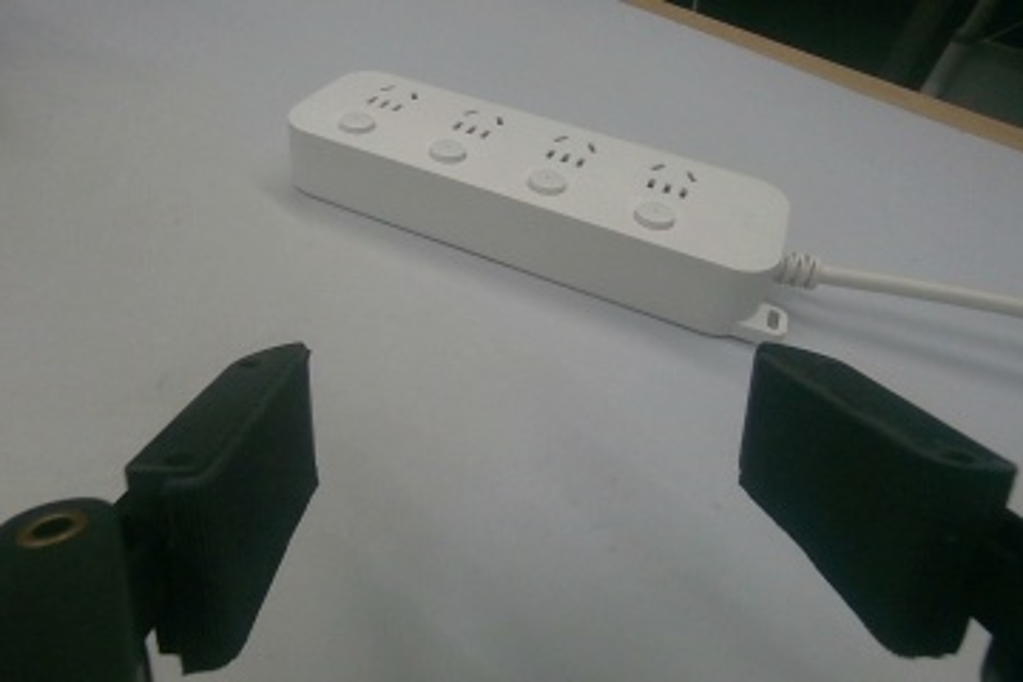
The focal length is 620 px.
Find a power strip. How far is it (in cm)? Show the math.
Position in the image: (635, 223)
Endpoints: (294, 111), (774, 270)
Size in the image = sqrt((774 - 294)^2 + (270 - 111)^2) = 506 px
Actual size: about 19.8 cm
Depth = focal length * actual size / size in the image = 620 * 19.8 / 506 = 24.3 cm
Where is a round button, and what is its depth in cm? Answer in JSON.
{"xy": [547, 180], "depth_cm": 23.5}
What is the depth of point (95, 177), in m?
0.268
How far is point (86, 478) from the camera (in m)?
0.169
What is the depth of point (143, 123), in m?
0.303
